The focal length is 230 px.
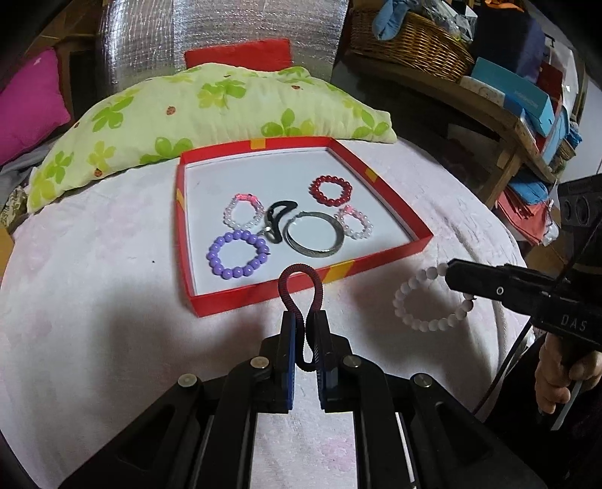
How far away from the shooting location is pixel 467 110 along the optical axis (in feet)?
1.306

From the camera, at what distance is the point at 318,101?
1.309 feet

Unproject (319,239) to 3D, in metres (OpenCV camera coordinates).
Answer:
(0.020, -0.020, 0.243)

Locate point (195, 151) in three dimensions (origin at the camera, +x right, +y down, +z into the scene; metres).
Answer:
(-0.163, -0.165, 0.303)

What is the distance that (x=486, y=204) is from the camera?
55.3 cm

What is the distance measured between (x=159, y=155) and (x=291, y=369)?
408 millimetres

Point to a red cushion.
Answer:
(238, 54)

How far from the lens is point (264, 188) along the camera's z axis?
0.288 metres

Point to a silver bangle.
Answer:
(313, 233)

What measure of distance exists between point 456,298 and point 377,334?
0.398ft

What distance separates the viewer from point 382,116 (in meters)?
0.482

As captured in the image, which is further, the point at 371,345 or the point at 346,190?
the point at 346,190

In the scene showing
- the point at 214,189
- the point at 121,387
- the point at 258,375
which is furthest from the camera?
the point at 214,189

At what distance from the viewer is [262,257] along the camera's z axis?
210mm

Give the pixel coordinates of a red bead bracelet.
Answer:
(331, 189)

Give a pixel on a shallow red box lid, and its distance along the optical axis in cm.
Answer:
(380, 263), 23.0 cm

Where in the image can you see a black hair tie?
(277, 218)

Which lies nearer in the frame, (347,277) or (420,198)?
(347,277)

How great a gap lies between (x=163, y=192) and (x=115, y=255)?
0.120 metres

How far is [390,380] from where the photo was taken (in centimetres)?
7.2

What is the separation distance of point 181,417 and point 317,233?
21.9cm

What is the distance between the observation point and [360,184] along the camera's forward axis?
33.2 cm

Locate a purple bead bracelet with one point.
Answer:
(236, 255)
